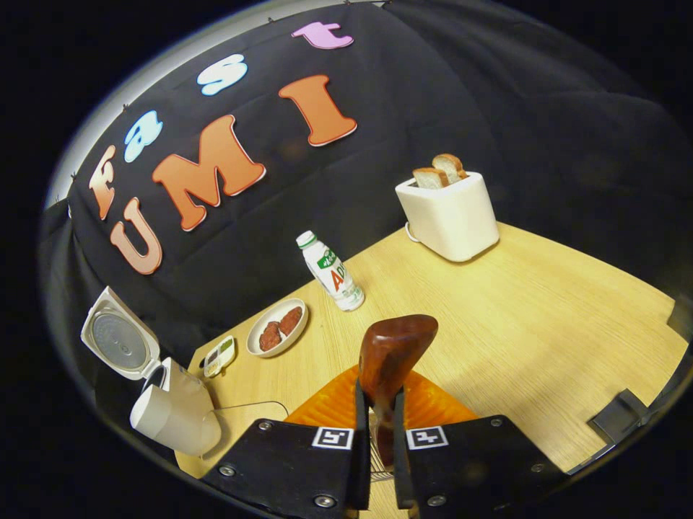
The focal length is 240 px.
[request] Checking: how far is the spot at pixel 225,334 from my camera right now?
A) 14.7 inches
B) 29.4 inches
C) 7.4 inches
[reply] B
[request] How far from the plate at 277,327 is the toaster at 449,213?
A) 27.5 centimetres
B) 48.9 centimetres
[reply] B
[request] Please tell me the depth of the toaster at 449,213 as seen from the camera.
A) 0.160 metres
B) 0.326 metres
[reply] B
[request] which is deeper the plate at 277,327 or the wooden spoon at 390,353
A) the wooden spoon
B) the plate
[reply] B
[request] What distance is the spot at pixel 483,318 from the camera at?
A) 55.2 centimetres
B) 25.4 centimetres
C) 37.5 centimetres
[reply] B
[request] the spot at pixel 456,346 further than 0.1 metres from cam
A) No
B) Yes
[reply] B
